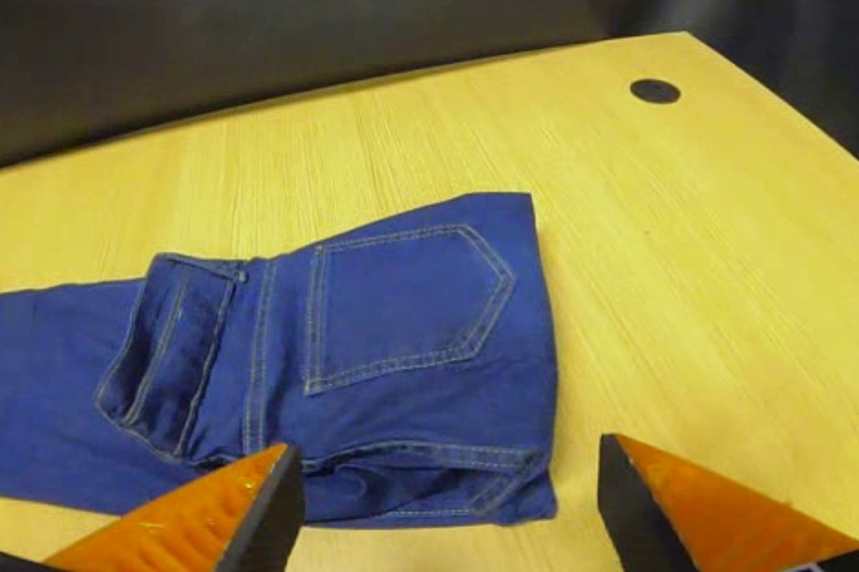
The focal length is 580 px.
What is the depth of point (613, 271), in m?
0.407
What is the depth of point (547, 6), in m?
0.638
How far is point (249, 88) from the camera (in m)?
0.611
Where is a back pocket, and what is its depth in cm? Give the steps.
Location: (406, 298)
Edge pixels: (307, 321), (512, 276)
Size in pixels = sqrt((512 - 307)^2 + (321 - 276)^2) = 210 px
Physical size ≈ 12.2 cm
Depth = focal length * physical size / size in pixels = 580 * 12.2 / 210 = 33.7 cm
